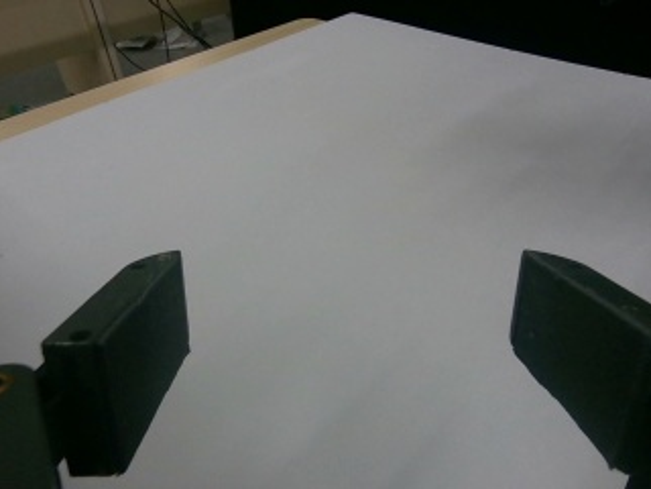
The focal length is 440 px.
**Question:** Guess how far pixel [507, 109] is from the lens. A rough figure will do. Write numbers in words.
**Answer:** four hundred thirty-one millimetres

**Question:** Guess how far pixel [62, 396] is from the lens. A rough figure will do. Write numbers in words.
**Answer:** sixty-four millimetres

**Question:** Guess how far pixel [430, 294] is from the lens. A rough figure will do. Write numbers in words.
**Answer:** two hundred fifty-six millimetres

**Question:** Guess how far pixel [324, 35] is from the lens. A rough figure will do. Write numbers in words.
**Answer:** five hundred eighty-nine millimetres

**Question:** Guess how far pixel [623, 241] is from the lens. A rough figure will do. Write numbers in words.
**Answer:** two hundred ninety millimetres

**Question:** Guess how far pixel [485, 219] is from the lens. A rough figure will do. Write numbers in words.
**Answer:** three hundred six millimetres

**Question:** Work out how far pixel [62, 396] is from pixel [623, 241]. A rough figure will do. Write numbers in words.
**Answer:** three hundred twenty-six millimetres

